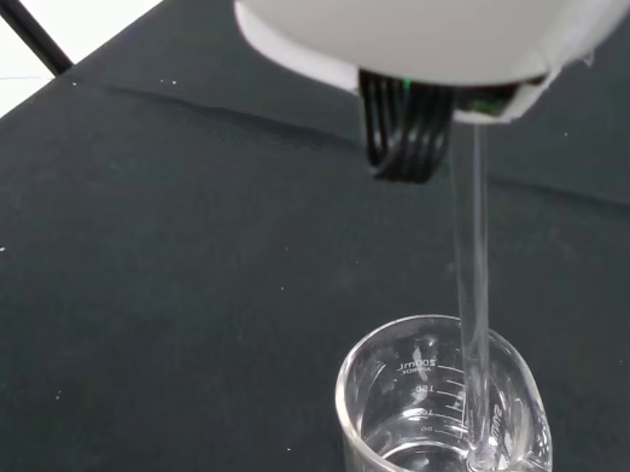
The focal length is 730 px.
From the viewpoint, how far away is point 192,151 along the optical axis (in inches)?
20.42

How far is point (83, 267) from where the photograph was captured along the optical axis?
442 millimetres

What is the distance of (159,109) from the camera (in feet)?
1.837

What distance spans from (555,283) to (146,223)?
249 mm

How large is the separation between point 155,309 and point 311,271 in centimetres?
9.0

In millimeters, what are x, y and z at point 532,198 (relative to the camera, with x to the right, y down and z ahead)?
(135, -23, 454)

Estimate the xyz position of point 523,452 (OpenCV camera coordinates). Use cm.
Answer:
(6.8, 7.1, 24.0)

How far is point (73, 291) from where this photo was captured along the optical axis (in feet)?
1.408

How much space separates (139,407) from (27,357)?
0.074m

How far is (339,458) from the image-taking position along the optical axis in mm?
337

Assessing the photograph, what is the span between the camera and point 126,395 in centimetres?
37.3

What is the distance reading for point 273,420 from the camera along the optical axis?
0.355 meters

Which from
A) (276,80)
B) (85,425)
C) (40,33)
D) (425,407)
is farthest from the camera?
(40,33)

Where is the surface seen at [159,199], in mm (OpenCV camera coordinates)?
(-100, -24, 483)

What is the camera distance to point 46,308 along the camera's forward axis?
16.59 inches

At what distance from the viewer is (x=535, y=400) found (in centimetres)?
23.9

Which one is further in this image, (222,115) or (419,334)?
(222,115)

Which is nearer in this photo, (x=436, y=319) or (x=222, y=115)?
(x=436, y=319)

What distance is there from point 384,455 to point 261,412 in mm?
75

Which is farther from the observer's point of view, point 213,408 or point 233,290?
point 233,290

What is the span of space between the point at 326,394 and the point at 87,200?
222 mm

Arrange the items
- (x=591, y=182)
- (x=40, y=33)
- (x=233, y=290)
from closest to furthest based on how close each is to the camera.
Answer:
(x=233, y=290) < (x=591, y=182) < (x=40, y=33)
